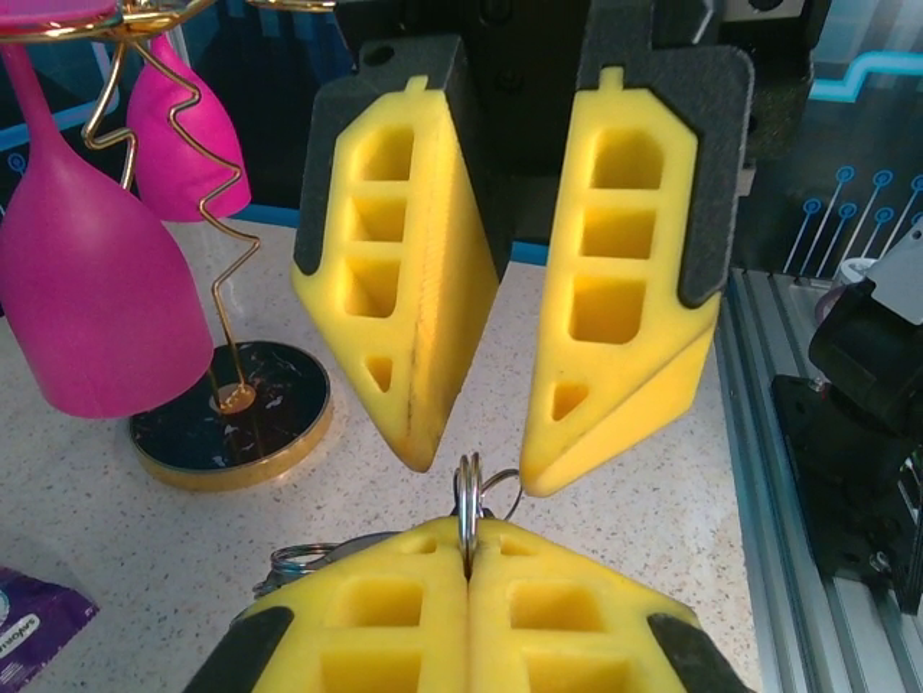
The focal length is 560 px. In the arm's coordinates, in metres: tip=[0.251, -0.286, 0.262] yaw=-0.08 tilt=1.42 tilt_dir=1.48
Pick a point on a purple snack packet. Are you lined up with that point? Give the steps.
Purple snack packet: at (43, 614)
Going straight down, the gripper lands at: (469, 552)
Offset right in the picture ≈ -0.237 m
Offset up in the picture ≈ 0.109 m, ignoring height (the point only appears below the landing spot because of the viewpoint)
Picture right, in the arm's axes = (cos(yaw), sin(yaw)) = (cos(-0.08), sin(-0.08)) = (0.997, -0.080)
Picture up, in the arm's axes = (-sin(yaw), cos(yaw)) = (0.080, 0.997)
Move = offset right × picture right + offset up × picture up = -0.237 × (0.997, -0.080) + 0.109 × (0.080, 0.997) = (-0.228, 0.128) m
New position = tip + move = (0.251, -0.286) + (-0.228, 0.128) = (0.023, -0.158) m
Distance to move = √((-0.228)² + 0.128²) = 0.261 m
Lined up (within 0.02 m)? 0.261 ≥ 0.02, so no
